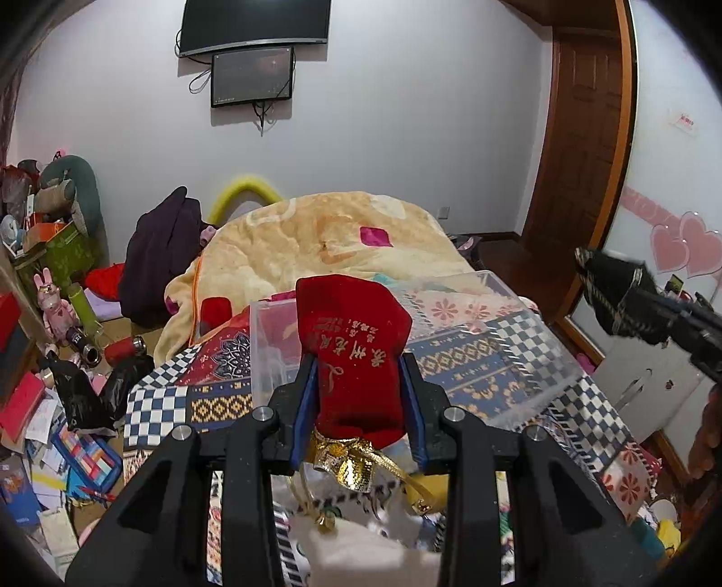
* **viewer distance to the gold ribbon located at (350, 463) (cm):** 9.1
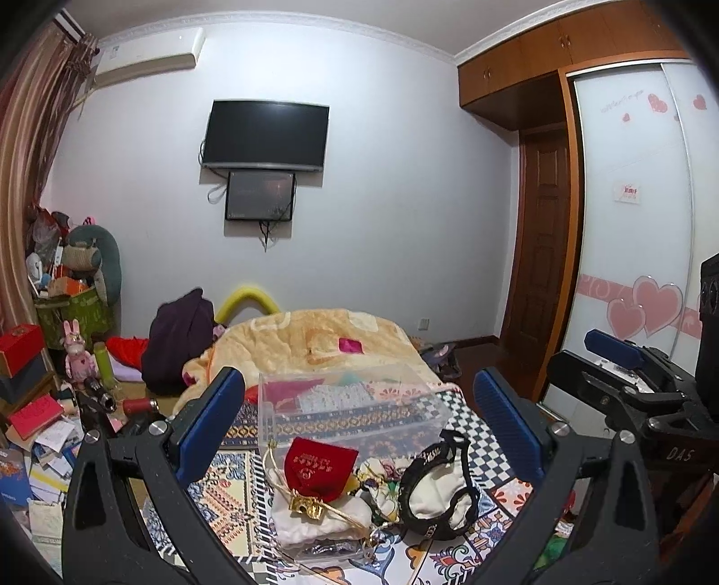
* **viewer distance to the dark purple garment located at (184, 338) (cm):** 79.7
